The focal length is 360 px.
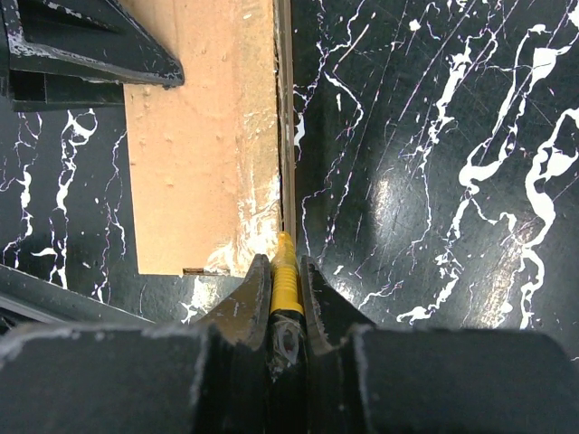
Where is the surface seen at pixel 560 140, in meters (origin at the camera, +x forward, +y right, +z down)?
(0.216, 0.165, -0.050)

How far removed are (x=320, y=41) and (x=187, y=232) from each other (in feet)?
0.49

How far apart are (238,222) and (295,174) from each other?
64 mm

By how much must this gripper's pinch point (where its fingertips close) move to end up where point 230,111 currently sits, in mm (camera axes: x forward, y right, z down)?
(47, -33, -80)

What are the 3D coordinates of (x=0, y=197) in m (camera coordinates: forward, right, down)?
(0.288, -0.241, -0.019)

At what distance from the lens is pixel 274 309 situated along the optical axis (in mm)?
102

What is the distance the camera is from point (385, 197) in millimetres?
238

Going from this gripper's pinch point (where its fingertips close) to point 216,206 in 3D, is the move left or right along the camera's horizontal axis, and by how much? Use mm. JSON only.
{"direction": "left", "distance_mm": 42}

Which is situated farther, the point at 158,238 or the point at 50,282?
the point at 50,282

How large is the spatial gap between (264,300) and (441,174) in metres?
0.18

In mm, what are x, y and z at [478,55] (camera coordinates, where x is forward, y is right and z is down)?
(217, 115, -102)

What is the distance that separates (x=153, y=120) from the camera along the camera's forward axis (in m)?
0.20

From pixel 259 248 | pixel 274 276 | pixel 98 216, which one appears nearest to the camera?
pixel 274 276

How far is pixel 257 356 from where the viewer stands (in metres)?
0.07

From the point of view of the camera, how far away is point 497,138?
0.22 meters

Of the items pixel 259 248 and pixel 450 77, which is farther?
pixel 450 77

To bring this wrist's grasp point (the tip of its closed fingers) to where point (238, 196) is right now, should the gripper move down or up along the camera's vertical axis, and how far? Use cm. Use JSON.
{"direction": "up", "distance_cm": 3.3}

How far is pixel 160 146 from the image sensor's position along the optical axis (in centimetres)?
20.4

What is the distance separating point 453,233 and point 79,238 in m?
0.28

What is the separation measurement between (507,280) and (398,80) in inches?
5.91

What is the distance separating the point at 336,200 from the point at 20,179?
253 millimetres

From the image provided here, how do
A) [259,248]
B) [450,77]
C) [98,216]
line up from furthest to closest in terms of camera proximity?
[98,216]
[450,77]
[259,248]

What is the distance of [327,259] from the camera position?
25.1 cm

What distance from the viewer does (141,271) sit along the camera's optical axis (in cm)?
21.7

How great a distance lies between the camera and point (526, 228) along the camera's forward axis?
0.23m

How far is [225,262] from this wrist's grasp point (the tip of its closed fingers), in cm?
6.7

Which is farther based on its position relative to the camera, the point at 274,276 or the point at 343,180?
the point at 343,180
